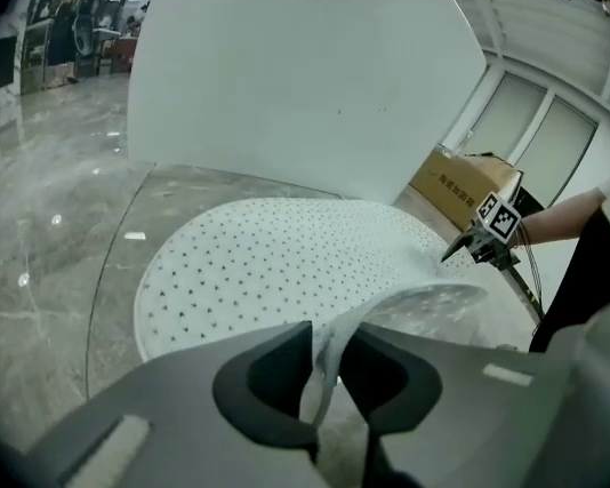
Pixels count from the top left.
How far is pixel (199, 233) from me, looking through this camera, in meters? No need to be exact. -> 0.18 m.
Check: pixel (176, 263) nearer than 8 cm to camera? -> No.
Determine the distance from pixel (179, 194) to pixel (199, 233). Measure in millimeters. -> 93 mm.
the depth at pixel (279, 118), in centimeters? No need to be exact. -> 26 cm.
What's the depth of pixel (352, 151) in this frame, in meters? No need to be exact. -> 0.35 m.
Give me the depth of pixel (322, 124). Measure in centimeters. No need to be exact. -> 28 cm.
